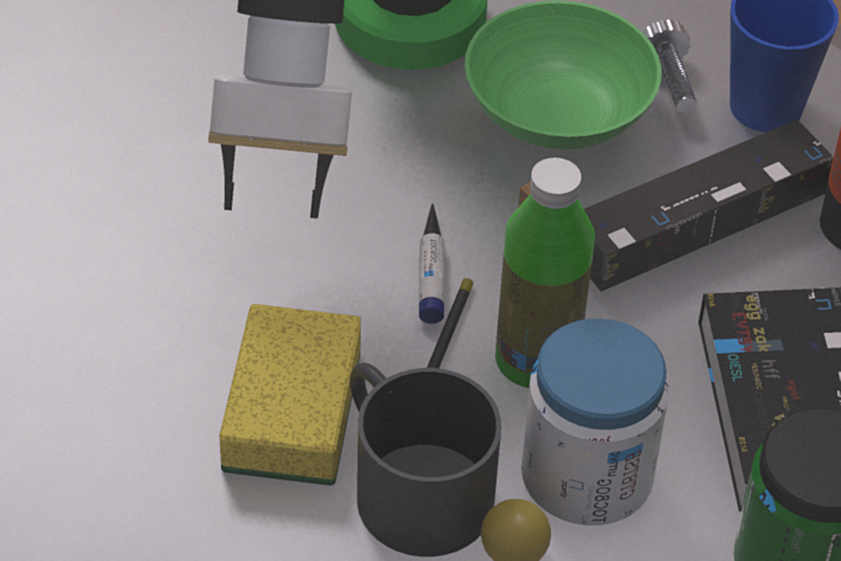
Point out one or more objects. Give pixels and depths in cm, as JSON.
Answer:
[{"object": "bolt", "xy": [670, 58], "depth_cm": 170.4}, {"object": "jar", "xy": [594, 422], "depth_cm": 137.9}]

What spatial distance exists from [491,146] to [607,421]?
35.1cm

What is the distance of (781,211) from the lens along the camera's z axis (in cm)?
163.7

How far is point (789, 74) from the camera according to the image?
163.7cm

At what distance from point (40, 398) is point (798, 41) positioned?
602mm

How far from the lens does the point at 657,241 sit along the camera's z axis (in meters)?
1.579

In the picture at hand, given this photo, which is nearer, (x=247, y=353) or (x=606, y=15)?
(x=247, y=353)

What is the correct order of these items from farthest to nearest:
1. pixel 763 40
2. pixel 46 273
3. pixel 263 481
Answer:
pixel 763 40 → pixel 46 273 → pixel 263 481

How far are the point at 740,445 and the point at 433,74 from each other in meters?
0.410

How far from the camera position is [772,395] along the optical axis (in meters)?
1.492

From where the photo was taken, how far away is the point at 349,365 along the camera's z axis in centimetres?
149.0

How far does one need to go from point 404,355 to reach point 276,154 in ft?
0.670

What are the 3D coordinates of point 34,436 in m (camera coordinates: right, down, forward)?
(-0.246, 0.100, 1.491)

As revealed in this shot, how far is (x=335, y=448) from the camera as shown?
1.448m

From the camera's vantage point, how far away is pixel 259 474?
1472 mm

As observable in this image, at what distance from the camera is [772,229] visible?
1629 mm

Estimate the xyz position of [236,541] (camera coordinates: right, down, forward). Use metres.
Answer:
(-0.113, 0.161, 1.442)
